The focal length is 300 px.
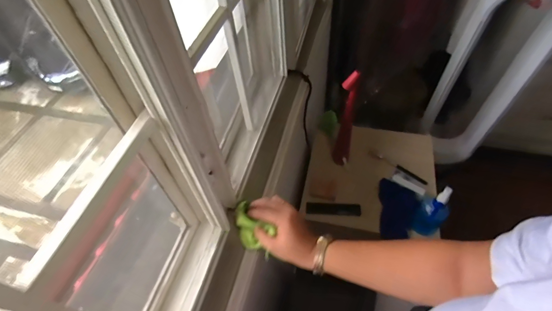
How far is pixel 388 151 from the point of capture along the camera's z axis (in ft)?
3.31

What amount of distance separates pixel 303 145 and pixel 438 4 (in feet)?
3.20

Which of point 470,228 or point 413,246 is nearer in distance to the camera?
point 413,246

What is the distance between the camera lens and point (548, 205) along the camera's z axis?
1549 millimetres

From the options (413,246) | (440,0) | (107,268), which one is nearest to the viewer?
(413,246)

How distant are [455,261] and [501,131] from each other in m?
1.39

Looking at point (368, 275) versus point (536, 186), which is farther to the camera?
point (536, 186)

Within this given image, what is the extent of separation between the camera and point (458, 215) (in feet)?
5.37

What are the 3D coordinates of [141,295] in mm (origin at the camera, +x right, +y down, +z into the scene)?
(-213, 220, 476)

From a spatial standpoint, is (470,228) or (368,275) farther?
(470,228)

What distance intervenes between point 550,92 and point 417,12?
25.94 inches

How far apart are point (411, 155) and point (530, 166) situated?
3.190 ft

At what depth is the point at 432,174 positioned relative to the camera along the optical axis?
961 mm

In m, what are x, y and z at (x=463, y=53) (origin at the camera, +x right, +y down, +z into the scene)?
(0.644, -0.350, 1.035)

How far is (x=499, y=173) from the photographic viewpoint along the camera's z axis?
60.95 inches

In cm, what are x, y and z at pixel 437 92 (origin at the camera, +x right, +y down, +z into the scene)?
(66.6, -26.0, 124.5)

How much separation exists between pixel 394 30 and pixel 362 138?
29.38 inches

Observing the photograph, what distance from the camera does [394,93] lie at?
5.271 feet

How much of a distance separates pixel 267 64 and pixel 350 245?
451mm

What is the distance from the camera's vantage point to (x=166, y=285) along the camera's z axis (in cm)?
43.9

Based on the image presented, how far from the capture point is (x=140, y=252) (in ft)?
1.74

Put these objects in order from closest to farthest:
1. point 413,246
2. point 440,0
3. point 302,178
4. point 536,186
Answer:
point 413,246, point 302,178, point 440,0, point 536,186

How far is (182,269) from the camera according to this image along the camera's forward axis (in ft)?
1.49
